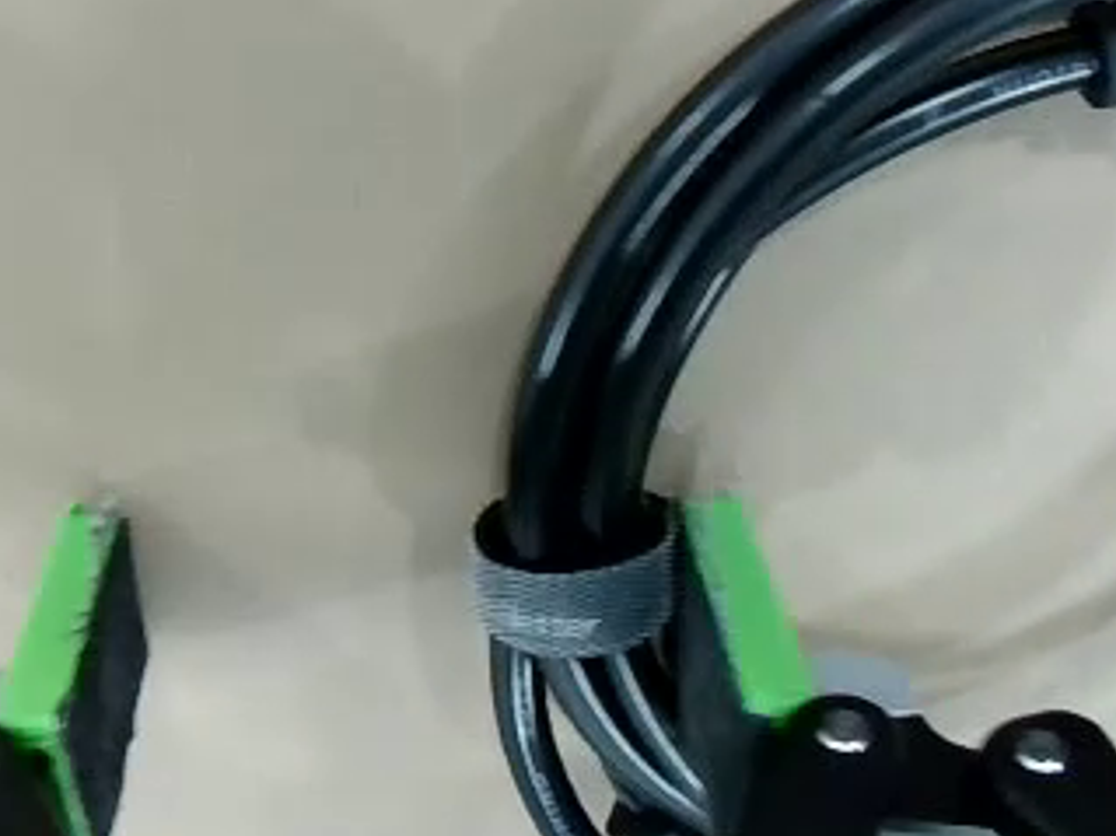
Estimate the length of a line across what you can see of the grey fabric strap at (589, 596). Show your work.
Real size ~ 2.2 cm
Edge pixels: (476, 607), (671, 589)
Apparent size = sqrt((671 - 476)**2 + (607 - 589)**2) = 196 px
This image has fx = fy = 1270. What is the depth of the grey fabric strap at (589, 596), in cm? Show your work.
Depth = focal length * real size / apparent size = 1270 * 2.2 / 196 = 14.3 cm
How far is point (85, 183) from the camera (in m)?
0.132
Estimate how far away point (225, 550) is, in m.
0.149
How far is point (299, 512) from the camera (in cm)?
14.8
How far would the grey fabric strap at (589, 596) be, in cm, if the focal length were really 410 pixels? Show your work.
Depth = focal length * real size / apparent size = 410 * 2.2 / 196 = 4.6 cm
